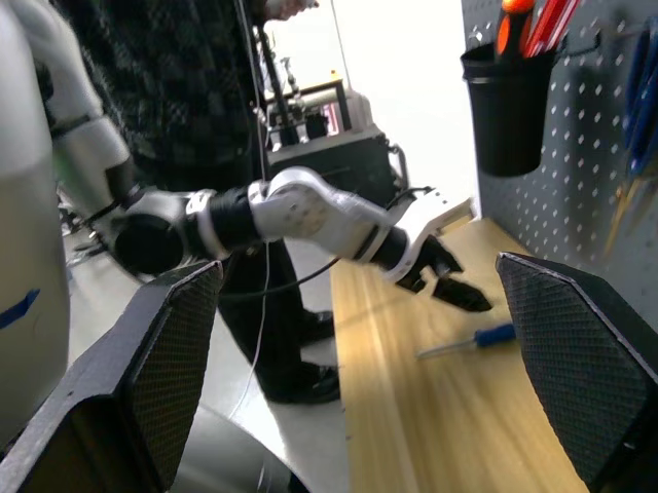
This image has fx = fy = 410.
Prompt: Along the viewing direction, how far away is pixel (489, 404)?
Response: 36.5 cm

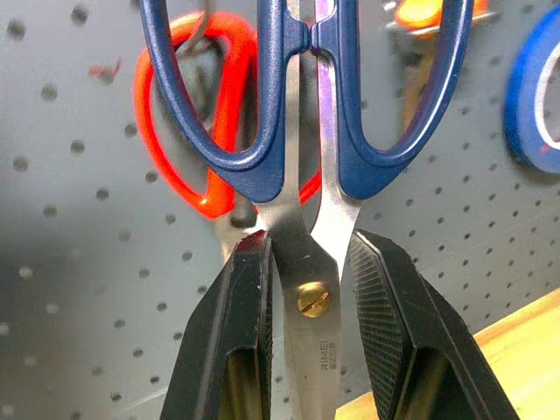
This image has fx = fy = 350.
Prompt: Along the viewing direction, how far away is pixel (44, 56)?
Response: 14.6 cm

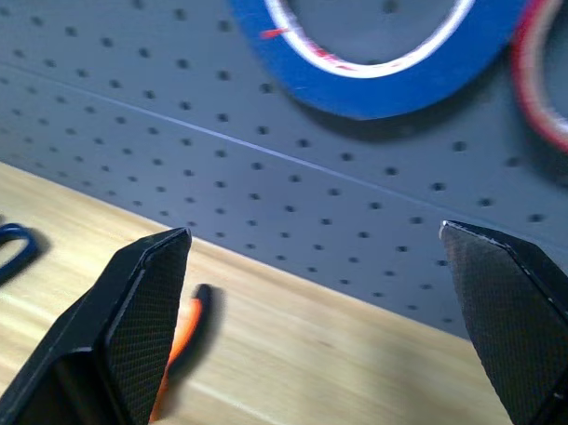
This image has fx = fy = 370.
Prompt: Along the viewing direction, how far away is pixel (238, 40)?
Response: 17.7 cm

